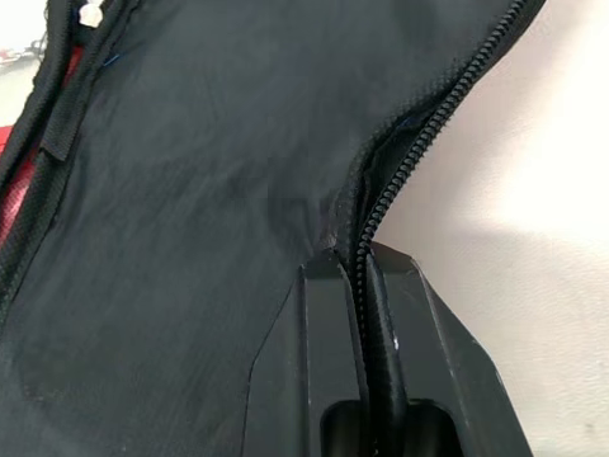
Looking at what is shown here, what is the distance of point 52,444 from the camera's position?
4.60 inches

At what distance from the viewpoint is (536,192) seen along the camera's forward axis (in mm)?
129

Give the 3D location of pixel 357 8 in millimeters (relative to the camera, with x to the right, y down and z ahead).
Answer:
(15, -62, 139)

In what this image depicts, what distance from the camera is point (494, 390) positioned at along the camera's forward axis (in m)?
0.062

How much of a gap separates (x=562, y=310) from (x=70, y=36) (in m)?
0.186

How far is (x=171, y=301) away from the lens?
123 mm

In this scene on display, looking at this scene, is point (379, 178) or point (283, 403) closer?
point (283, 403)

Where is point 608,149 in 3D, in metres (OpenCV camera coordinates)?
(0.080, -0.021, 0.129)

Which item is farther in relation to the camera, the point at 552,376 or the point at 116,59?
the point at 116,59

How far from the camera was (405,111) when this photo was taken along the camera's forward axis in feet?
0.335

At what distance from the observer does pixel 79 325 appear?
0.130 metres

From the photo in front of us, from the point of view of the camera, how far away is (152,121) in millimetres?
155

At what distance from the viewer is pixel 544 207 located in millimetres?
127

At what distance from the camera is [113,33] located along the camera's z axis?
17.8 centimetres

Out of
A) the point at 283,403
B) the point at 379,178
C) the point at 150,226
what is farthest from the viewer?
the point at 150,226

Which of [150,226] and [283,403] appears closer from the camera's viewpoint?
[283,403]

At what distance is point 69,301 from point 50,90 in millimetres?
80

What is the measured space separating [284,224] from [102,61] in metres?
0.105

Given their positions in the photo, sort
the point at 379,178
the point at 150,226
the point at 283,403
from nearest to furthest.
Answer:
1. the point at 283,403
2. the point at 379,178
3. the point at 150,226

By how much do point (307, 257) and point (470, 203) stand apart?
4.9 centimetres

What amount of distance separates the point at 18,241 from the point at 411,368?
13.2 cm

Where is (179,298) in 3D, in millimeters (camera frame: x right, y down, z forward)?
(-31, 17, 123)
